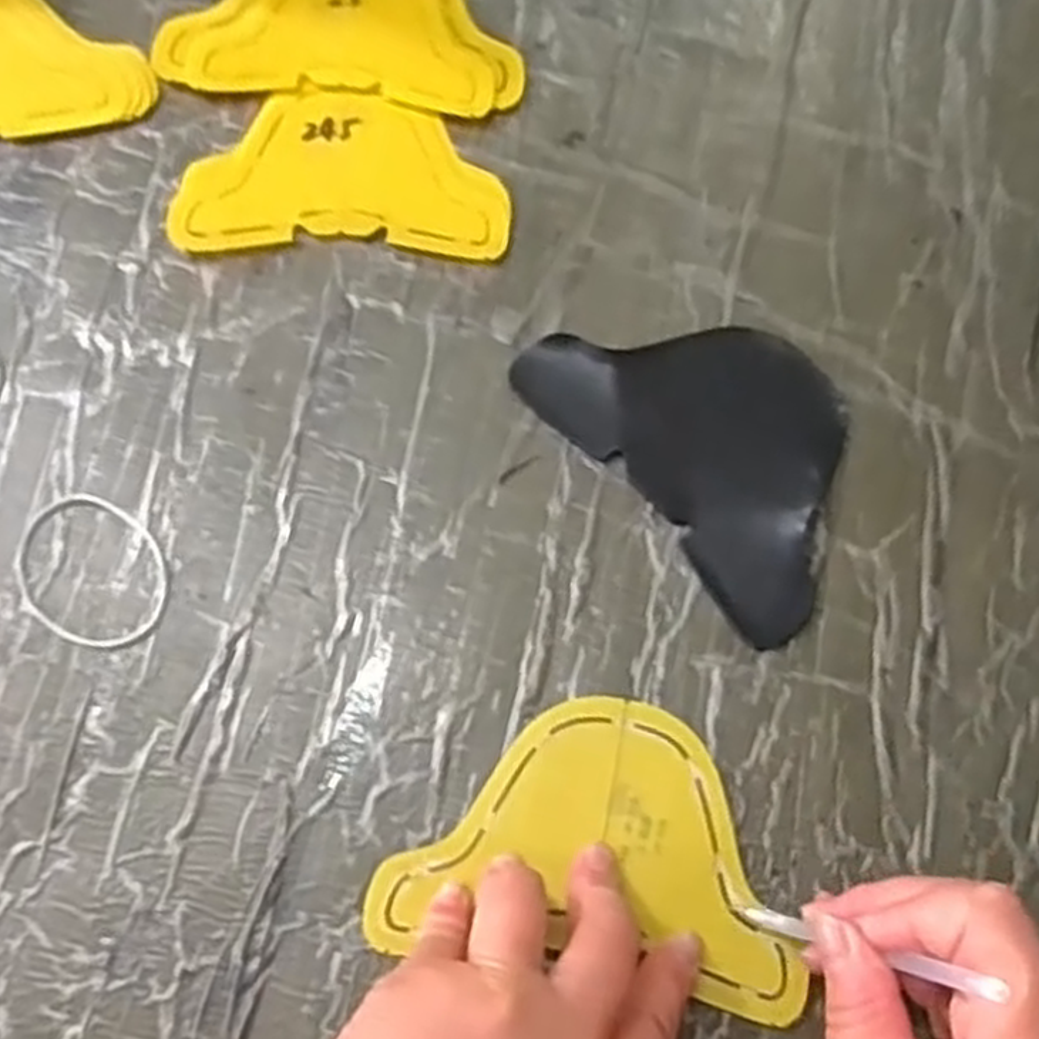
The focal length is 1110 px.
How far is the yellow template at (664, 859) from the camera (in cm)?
36.8
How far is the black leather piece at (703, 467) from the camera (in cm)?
41.6
